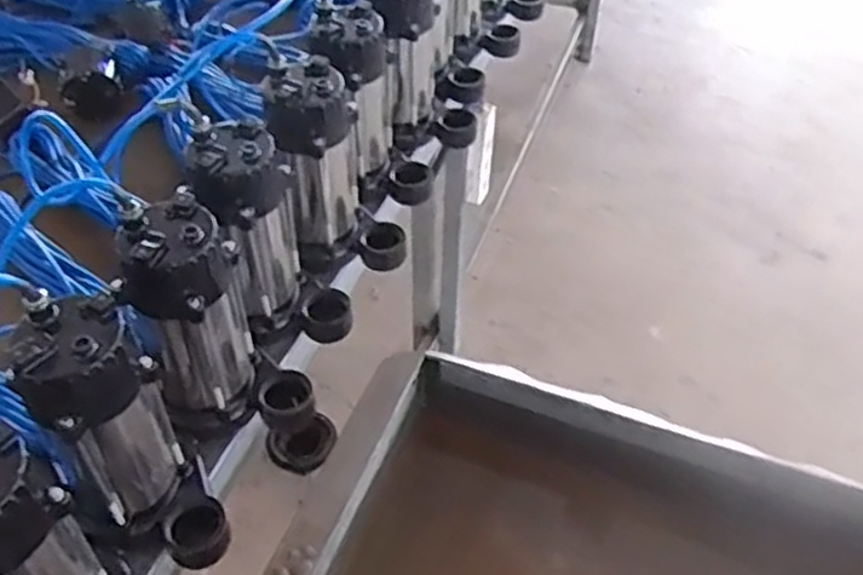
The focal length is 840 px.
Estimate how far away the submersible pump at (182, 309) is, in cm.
78.5
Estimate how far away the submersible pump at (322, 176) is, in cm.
95.4
